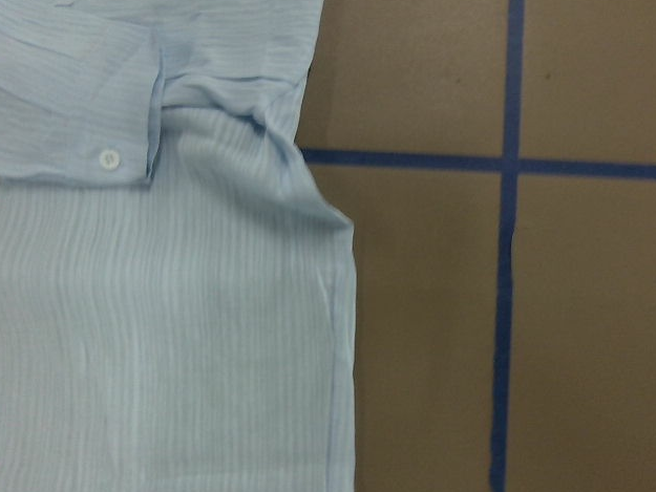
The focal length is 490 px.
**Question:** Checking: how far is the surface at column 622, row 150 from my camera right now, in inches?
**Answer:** roughly 11.5 inches

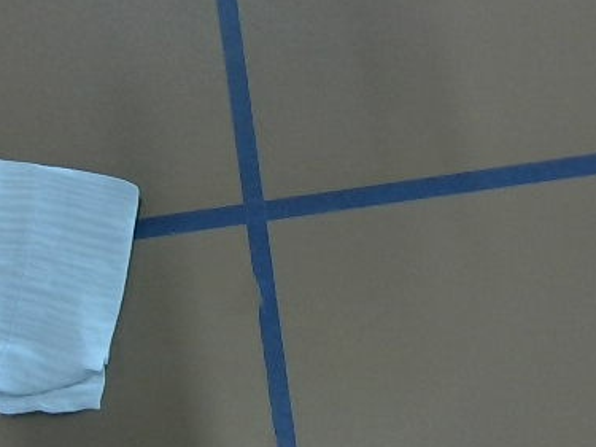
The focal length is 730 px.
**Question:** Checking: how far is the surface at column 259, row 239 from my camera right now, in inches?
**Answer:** roughly 14.1 inches

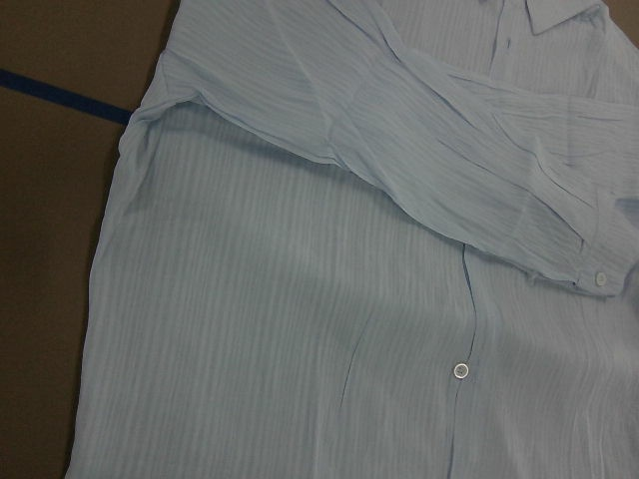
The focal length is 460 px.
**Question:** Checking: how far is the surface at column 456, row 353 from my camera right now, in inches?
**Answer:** roughly 14.0 inches

